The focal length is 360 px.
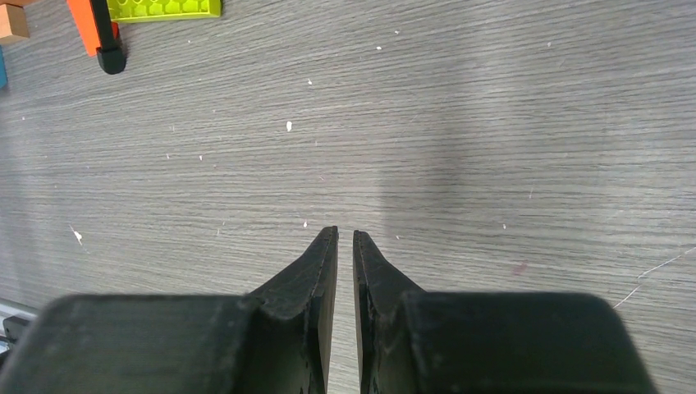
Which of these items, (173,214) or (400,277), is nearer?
(400,277)

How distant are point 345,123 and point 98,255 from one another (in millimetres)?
295

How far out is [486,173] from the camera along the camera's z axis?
0.17m

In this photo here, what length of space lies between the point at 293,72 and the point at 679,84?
0.18 meters

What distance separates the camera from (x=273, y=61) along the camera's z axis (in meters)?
0.21

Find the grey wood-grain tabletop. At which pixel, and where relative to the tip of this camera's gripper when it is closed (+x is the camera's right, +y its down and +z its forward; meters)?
(492, 124), offset (0.071, -0.052, 0.020)

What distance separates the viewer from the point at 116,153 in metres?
0.30

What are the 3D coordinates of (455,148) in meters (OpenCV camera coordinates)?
(0.053, -0.025, 0.179)

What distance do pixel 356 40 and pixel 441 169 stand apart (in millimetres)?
82

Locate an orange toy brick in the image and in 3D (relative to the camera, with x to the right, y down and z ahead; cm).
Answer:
[82, 20], at (-19.6, -12.9, 25.7)

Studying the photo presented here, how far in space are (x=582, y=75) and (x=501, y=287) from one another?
10.6cm

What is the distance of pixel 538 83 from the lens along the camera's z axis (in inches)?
6.22

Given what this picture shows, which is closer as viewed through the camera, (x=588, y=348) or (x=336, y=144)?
(x=588, y=348)

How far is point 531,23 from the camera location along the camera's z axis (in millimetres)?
155

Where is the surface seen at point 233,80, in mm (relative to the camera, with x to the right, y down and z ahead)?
(-76, -76, 229)

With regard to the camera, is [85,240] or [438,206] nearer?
[438,206]

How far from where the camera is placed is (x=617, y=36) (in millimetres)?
143

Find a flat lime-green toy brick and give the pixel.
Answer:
[164,8]

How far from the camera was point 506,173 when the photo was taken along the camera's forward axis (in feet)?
0.56

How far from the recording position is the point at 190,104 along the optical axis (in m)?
0.25
